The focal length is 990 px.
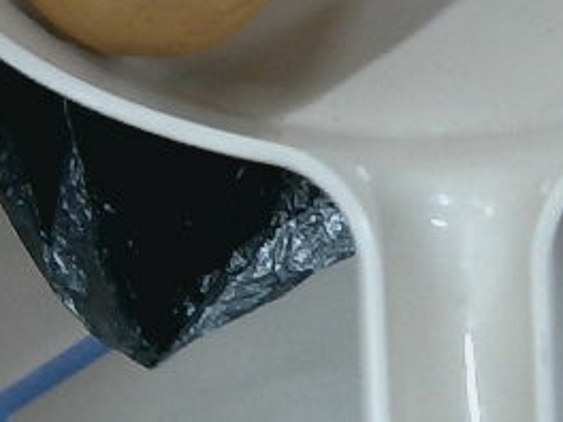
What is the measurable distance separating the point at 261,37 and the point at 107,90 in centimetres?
5.3

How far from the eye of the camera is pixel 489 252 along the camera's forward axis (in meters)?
0.146

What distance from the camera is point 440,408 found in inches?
5.59

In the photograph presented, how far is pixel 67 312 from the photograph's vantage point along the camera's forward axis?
0.407 meters

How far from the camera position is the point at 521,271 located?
5.68 inches

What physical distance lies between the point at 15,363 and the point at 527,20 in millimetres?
286

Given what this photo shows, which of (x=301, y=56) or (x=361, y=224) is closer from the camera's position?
(x=361, y=224)

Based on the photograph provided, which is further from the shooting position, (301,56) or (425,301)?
(301,56)

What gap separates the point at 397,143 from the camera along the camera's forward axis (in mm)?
177

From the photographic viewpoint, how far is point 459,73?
0.194 meters

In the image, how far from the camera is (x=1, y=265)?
399mm

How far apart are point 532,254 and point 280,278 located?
19.4 centimetres

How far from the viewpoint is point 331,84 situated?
0.201 m

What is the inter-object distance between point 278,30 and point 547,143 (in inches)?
2.88

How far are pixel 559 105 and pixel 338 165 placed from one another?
2.20 inches

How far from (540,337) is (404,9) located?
0.087 meters

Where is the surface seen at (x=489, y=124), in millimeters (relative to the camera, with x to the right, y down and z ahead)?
(40, -17, 187)

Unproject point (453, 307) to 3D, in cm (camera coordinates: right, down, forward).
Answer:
(2.5, 1.4, 14.5)

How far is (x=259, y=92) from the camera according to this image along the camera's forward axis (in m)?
0.203

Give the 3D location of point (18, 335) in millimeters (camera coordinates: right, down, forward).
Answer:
(-104, 50, 408)
